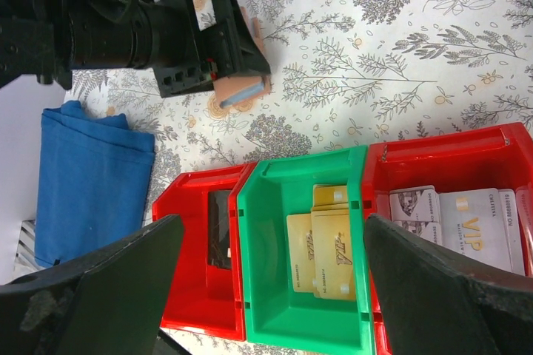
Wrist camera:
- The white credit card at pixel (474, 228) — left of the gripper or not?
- no
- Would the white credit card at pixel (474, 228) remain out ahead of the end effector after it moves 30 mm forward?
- yes
